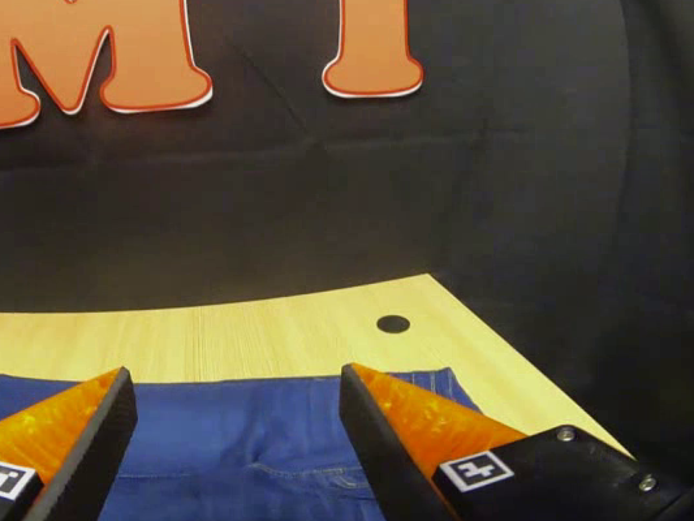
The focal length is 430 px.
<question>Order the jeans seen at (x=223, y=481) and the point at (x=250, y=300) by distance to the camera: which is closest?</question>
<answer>It looks like the jeans seen at (x=223, y=481) is nearer.</answer>
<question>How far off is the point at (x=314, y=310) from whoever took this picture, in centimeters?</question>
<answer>The depth is 63.8 centimeters.</answer>
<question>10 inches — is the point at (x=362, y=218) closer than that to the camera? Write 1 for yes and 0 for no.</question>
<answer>0</answer>
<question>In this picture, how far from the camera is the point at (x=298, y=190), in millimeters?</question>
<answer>Roughly 560 millimeters.</answer>
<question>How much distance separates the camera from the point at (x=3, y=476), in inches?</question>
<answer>2.2 inches, roughly.</answer>
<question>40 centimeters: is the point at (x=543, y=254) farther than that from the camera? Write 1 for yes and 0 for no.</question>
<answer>1</answer>
